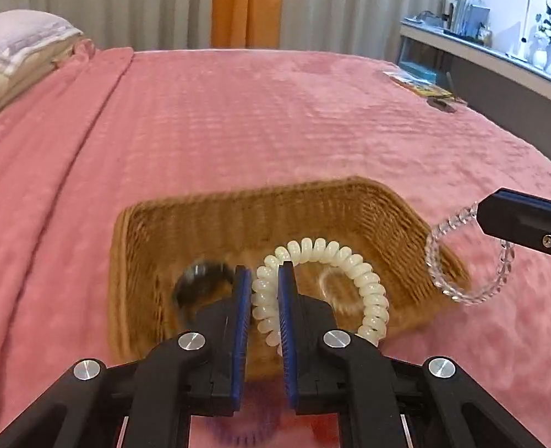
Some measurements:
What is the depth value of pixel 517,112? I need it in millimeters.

1427 mm

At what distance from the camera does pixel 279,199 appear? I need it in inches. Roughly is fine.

14 in

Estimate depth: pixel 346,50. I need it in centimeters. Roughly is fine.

194 cm

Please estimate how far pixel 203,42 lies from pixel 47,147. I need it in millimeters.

1516 mm

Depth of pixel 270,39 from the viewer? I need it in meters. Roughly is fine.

1.80 m

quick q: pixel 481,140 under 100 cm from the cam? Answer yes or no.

Yes

